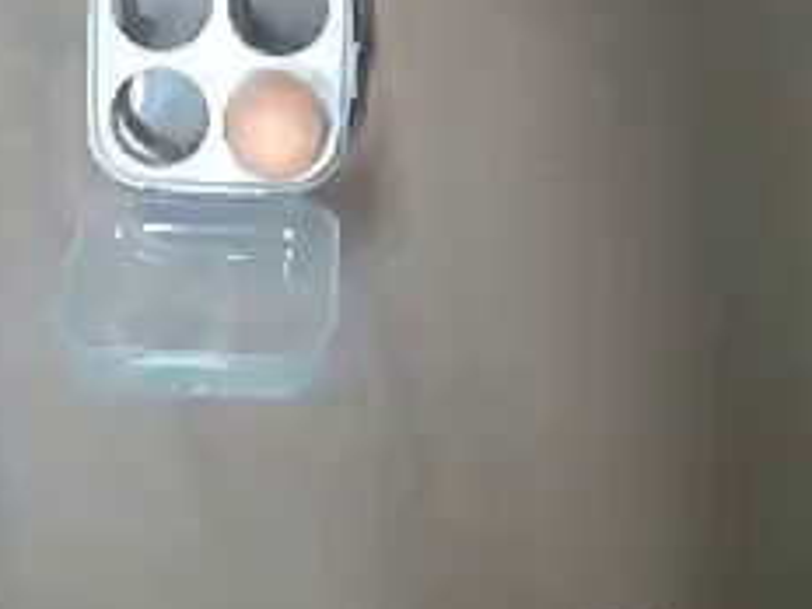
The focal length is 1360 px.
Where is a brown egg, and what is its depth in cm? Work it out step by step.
Position in the image: (274, 113)
Opposite edges: (276, 71), (276, 180)
Size in pixels = 180 - 71 = 109 px
Actual size ≈ 4.3 cm
Depth = focal length × actual size / size in pixels = 1360 × 4.3 / 109 = 53.7 cm
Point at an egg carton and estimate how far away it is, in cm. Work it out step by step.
Position in the image: (197, 8)
Opposite edges: (89, 63), (355, 63)
Size in pixels = 355 - 89 = 266 px
Actual size ≈ 10.7 cm
Depth = focal length × actual size / size in pixels = 1360 × 10.7 / 266 = 54.7 cm
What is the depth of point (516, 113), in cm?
57.0
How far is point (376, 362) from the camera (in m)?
0.59
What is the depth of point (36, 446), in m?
0.61
